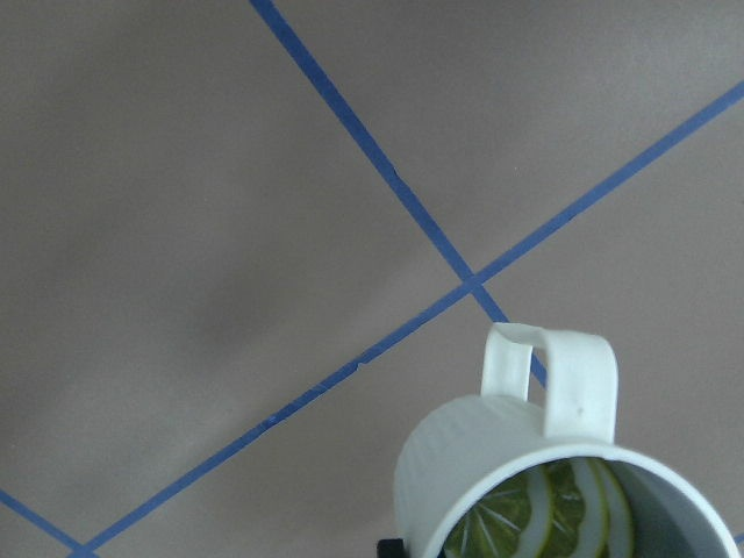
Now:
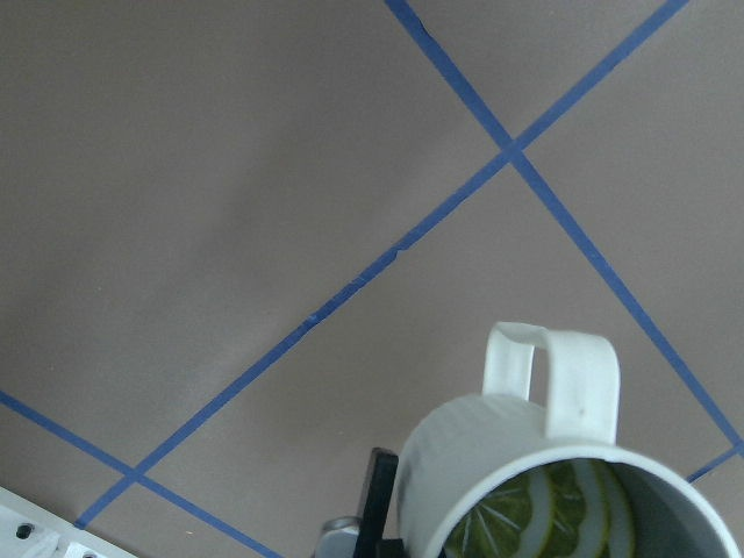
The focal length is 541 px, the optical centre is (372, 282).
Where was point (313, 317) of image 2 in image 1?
[272, 418]
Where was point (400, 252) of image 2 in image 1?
[361, 365]
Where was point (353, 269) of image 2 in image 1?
[315, 377]
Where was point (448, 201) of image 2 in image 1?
[409, 323]
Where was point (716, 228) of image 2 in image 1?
[665, 365]
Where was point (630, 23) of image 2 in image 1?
[590, 181]
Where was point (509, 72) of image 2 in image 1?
[474, 215]
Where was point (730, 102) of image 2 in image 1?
[681, 255]
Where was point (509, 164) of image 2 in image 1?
[470, 295]
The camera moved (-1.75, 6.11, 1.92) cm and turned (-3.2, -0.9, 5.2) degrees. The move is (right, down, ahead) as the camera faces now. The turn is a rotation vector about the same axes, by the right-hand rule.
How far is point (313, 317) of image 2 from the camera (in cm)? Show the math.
Same point in image 1: (272, 418)
Lens distortion: small
Corrected for the turn = (272, 418) rotated by (3.2, 0.9, -5.2) degrees = (293, 394)
Shift in y = 394 - 317 = 77 px
Pixels from centre = 394 - 282 = 112 px
Depth = (focal length × move down - pixels from centre × move ahead) / shift = (541 × 6.11 - 112 × 1.92) / 77 = (3305.51 - 215.04) / 77 = 3090.47 / 77 = 40.1 cm
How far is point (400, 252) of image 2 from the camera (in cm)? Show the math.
Same point in image 1: (361, 365)
Lens distortion: small
Corrected for the turn = (361, 365) rotated by (3.2, 0.9, -5.2) degrees = (376, 335)
Shift in y = 335 - 252 = 83 px
Pixels from centre = 335 - 282 = 53 px
Depth = (focal length × move down - pixels from centre × move ahead) / shift = (541 × 6.11 - 53 × 1.92) / 83 = (3305.51 - 101.76) / 83 = 3203.75 / 83 = 38.6 cm
